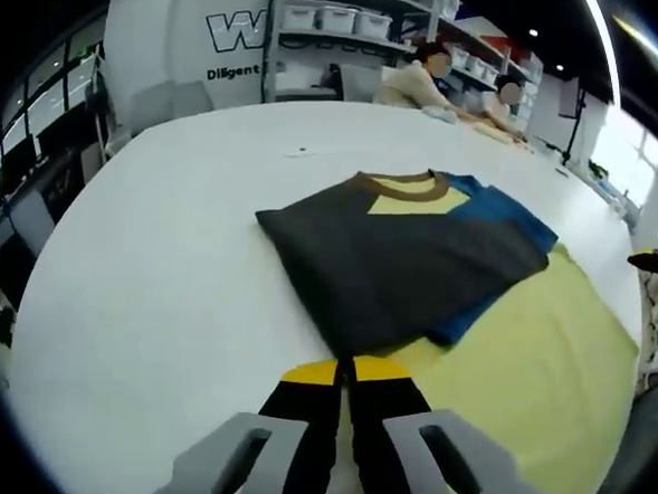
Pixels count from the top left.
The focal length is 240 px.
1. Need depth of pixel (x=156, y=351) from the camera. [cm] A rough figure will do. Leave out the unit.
11
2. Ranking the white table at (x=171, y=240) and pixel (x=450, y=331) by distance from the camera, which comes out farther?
white table at (x=171, y=240)
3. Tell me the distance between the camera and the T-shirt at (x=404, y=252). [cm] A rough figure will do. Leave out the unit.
19
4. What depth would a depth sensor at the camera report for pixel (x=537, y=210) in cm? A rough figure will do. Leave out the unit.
30
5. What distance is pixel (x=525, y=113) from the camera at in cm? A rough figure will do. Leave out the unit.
274
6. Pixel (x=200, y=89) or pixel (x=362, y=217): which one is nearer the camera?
pixel (x=362, y=217)
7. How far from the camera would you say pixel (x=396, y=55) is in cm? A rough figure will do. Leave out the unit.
206
